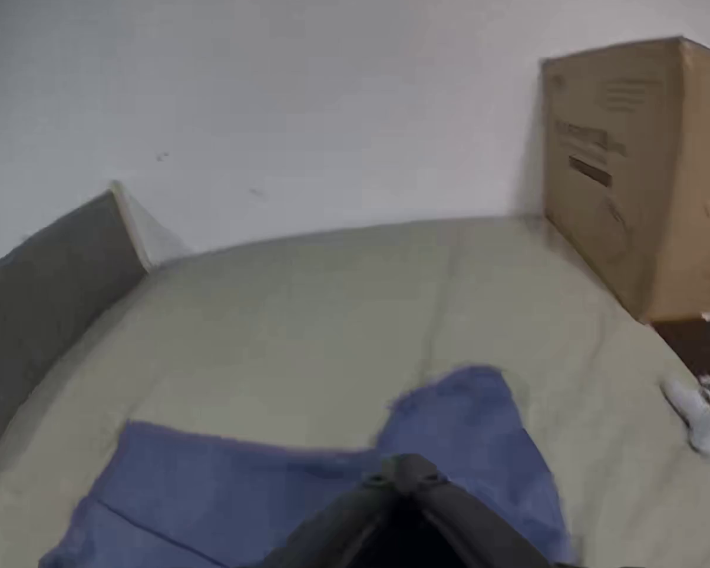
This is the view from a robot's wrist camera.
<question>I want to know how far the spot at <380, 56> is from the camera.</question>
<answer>839 mm</answer>
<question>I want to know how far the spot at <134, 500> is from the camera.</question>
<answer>340 mm</answer>
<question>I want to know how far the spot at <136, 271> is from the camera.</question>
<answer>1190 mm</answer>
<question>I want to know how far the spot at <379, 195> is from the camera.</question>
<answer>1052 mm</answer>
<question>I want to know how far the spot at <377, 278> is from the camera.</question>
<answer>754 mm</answer>
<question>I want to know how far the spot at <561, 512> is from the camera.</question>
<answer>241 mm</answer>
